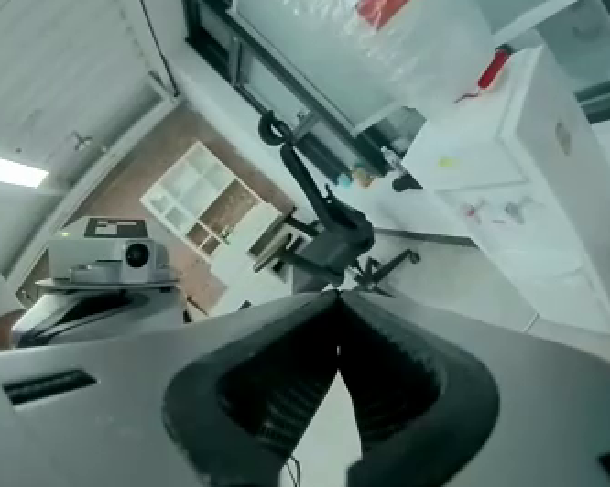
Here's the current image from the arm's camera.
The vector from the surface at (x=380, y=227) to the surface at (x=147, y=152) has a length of 287 centimetres.
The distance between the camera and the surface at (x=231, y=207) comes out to 341 centimetres.
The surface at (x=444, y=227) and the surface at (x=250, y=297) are 258 centimetres apart.
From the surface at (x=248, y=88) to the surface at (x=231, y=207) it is 150 centimetres.
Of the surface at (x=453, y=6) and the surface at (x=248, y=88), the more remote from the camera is the surface at (x=248, y=88).
